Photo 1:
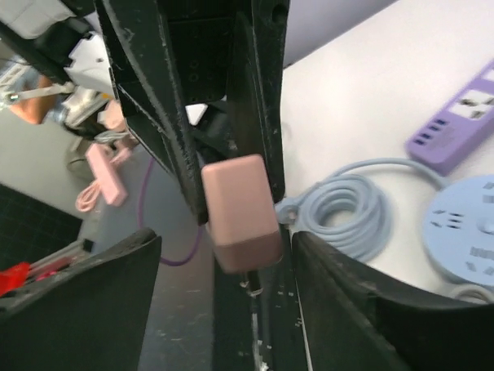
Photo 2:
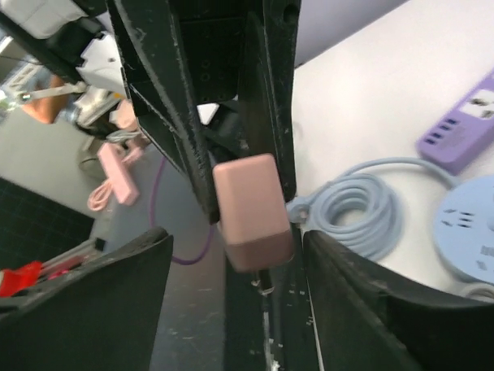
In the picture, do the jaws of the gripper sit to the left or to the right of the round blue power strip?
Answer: left
